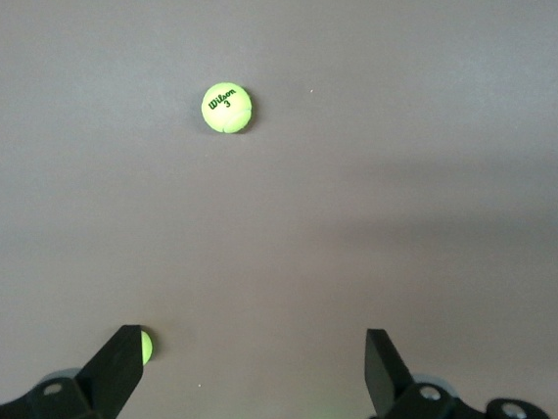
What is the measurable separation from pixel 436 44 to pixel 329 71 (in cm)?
15.4

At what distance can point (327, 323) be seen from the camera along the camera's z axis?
0.63 metres

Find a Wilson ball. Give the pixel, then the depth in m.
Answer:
[226, 108], 0.502 m

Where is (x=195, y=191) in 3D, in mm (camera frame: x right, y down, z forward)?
(-130, -28, 591)

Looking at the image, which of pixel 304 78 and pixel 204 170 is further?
pixel 204 170

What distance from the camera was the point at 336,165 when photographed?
0.57m

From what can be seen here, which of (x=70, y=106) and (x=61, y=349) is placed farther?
(x=61, y=349)

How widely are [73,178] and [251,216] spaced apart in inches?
11.27

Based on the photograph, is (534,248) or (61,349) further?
(61,349)

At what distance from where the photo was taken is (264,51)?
21.34 inches

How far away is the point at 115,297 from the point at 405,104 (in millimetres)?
558

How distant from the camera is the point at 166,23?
0.54 meters

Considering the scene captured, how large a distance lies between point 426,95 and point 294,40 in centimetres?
20.7

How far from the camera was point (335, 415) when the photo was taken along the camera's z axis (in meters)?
0.67

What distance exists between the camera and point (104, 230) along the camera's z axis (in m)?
0.61

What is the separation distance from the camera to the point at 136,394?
679 mm

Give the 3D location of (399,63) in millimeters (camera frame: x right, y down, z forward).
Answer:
(173, -209, 539)

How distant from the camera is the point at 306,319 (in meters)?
0.63
